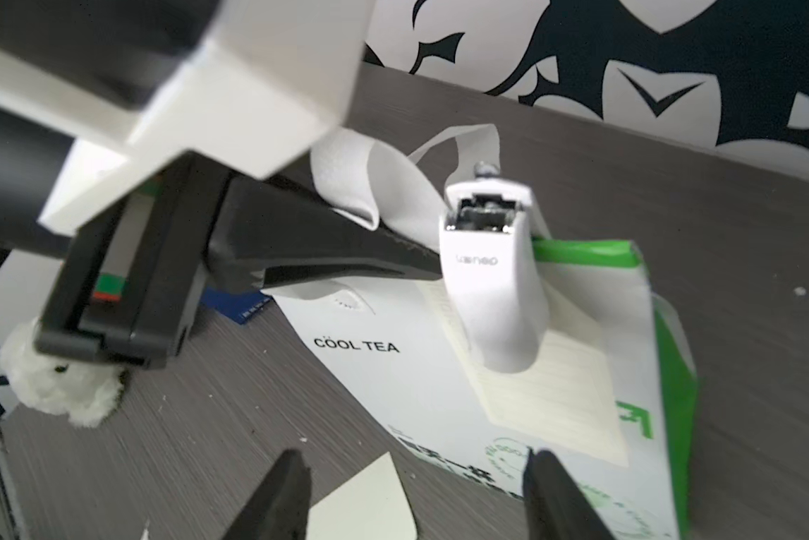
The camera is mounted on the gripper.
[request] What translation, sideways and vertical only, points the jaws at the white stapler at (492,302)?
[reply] Right: 1.5 cm and up: 1.1 cm
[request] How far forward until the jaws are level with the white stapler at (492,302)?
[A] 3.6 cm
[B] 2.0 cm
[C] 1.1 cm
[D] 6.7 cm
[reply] [A] 3.6 cm
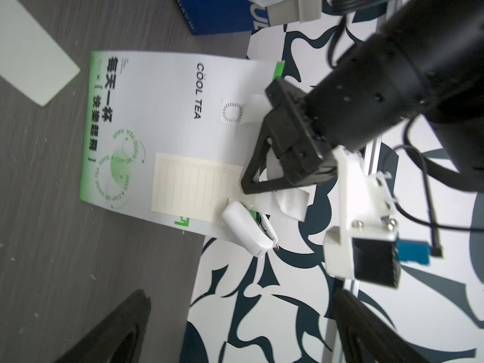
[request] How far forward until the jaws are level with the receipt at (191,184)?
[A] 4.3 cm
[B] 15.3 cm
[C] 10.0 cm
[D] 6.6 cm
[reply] [B] 15.3 cm
